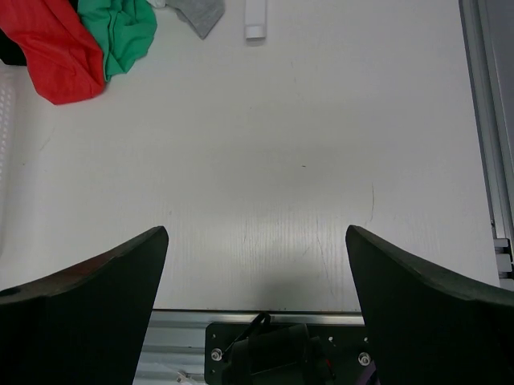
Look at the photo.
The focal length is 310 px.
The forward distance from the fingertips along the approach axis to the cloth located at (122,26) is 15.3 inches.
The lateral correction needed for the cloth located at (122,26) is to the left.
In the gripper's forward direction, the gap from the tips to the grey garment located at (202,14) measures 17.1 inches.
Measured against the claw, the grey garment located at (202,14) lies left.
